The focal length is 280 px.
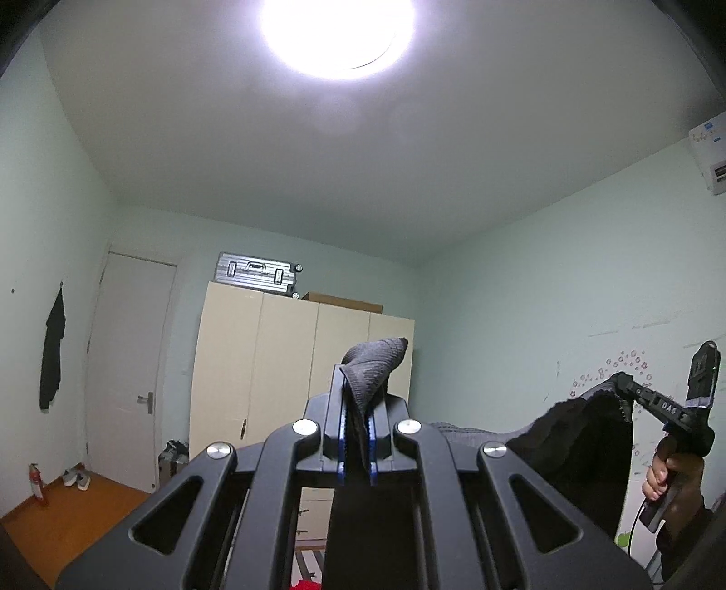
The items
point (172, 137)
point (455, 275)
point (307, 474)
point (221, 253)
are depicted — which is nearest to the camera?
point (307, 474)

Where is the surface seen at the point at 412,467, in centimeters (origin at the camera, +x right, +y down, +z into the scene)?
(1.6, 4.8, 6.6)

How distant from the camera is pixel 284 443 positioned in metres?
0.070

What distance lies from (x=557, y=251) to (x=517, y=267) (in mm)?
349

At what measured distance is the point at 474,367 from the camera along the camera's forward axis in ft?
6.347

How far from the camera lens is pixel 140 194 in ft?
5.932

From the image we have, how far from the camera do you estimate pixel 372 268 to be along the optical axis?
279.3 cm

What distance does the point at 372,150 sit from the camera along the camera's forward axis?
4.793ft

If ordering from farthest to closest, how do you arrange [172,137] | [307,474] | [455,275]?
[455,275] → [172,137] → [307,474]

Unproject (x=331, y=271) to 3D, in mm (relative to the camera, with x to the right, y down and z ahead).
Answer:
(-238, -229, 2615)

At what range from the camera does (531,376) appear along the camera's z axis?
143.3 centimetres

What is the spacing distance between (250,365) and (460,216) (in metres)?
1.836

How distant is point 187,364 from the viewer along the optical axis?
1.919 meters

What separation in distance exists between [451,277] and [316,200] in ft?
4.540

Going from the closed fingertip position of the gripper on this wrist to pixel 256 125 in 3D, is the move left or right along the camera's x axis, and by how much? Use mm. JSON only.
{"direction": "left", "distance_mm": 567}

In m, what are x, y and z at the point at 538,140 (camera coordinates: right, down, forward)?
(0.972, -0.826, 1.080)

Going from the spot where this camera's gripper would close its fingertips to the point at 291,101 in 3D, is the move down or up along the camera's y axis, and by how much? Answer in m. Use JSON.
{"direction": "up", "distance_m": 1.020}

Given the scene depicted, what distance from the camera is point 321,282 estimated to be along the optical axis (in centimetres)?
255.2

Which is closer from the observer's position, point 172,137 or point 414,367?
point 172,137

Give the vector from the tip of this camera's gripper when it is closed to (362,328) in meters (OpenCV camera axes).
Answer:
(0.045, 0.206, 1.896)

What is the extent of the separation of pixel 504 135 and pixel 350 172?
3.197ft

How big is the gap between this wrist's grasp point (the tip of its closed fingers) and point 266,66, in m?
1.418

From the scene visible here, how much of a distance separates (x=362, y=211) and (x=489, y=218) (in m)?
0.995

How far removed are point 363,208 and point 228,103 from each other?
1252mm

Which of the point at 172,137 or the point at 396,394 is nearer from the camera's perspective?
the point at 172,137

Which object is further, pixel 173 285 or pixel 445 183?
pixel 173 285

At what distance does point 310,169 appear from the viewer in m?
1.657
